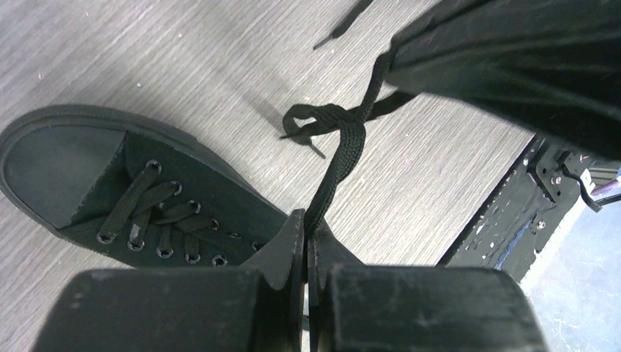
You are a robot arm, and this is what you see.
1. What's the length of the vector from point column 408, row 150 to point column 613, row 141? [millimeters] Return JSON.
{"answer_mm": 210}
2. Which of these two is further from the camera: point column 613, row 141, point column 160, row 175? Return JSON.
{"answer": "point column 160, row 175"}
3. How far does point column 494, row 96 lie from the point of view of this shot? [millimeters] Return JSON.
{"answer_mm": 100}
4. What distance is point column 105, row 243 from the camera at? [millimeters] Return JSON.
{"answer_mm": 180}
